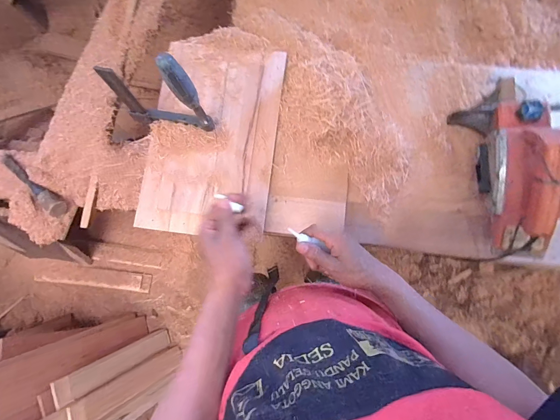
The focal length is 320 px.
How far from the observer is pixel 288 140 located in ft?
2.08

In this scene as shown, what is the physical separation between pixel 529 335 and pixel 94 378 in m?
1.78

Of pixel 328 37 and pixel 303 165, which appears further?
pixel 328 37

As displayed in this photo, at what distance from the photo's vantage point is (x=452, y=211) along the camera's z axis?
24.65 inches

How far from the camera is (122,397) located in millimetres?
1116

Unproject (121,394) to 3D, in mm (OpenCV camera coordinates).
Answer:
(-558, 645, 1116)

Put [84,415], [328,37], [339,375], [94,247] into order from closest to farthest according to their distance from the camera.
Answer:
[339,375], [328,37], [84,415], [94,247]

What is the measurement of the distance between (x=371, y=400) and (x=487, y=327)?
1.54 m

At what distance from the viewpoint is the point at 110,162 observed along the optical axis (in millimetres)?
768

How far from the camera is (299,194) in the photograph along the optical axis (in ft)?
2.06

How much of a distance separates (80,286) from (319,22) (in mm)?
1502

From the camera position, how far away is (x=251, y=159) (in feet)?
2.02

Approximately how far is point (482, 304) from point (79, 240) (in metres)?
1.83

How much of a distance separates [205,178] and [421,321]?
42.7 cm

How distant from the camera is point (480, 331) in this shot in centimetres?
147.2

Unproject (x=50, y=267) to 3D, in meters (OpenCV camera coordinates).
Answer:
(-1.055, 0.262, 1.432)

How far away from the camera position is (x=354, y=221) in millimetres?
628

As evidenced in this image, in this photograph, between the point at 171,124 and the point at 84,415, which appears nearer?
the point at 171,124

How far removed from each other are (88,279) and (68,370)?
45.3cm

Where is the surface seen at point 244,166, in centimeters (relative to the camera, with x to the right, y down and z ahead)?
(-7.1, -8.5, 61.0)

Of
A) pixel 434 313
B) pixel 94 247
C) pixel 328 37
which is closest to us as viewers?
pixel 434 313

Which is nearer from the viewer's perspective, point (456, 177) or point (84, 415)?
point (456, 177)

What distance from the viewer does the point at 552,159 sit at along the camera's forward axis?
0.45m
